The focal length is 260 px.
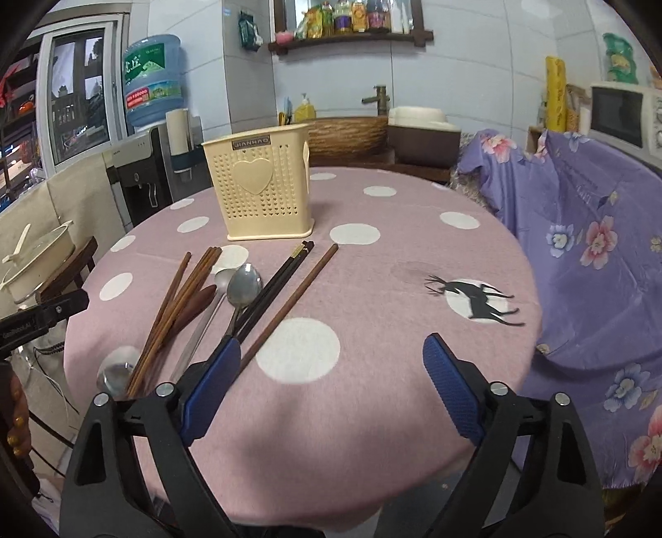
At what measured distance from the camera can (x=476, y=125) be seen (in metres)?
0.922

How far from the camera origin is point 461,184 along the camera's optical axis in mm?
695

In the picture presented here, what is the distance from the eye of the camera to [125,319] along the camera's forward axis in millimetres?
233

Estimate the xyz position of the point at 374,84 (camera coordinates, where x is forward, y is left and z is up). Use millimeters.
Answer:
(951, -198, 848)

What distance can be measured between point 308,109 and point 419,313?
1.155 metres

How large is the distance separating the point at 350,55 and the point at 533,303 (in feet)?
4.056

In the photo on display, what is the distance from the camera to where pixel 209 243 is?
14.58 inches

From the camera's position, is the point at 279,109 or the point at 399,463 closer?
the point at 399,463

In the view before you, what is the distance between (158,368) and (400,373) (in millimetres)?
212

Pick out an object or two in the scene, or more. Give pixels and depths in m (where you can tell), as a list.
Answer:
- purple floral cloth (588, 232)
- microwave (621, 116)
- cream perforated utensil holder (261, 186): 0.320 m
- pink dotted table (372, 257): 0.311 m
- wooden spoon (197, 304): 0.243 m
- sink counter (352, 137): 0.760 m

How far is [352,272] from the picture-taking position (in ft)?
0.944

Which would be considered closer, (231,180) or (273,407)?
(273,407)

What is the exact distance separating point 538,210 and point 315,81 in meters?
1.113

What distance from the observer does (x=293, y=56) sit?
3.068ft

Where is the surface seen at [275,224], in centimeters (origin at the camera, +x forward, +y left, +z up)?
(35.6, 8.1, 6.1)

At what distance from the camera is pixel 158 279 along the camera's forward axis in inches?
11.76

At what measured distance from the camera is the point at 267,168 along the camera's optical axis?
30.4cm

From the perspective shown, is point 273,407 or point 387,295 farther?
point 387,295
